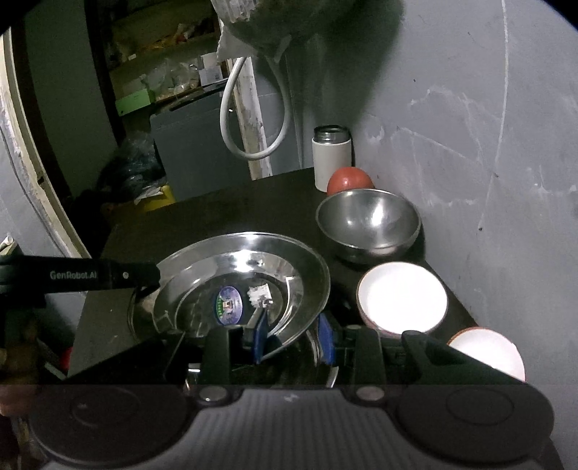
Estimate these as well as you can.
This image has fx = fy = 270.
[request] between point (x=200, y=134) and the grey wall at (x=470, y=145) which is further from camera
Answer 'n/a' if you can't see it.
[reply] Point (x=200, y=134).
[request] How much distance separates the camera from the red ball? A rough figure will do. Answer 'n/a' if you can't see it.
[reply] 368 mm.
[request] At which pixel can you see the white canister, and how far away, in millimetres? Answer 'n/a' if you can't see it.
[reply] (x=331, y=159), 418 mm
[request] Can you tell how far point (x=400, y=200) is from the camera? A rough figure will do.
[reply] 321 mm.
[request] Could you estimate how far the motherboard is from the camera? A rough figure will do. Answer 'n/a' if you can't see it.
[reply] n/a
